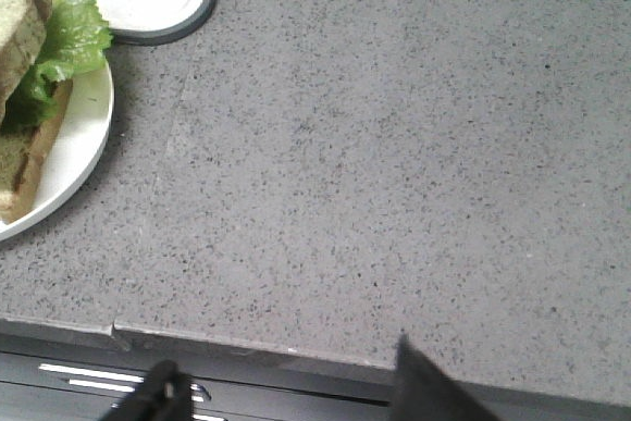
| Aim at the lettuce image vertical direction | up |
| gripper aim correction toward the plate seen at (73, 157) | left by 5 inches and up by 0 inches |
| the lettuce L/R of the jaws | left |
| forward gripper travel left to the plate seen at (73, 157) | 9 inches |
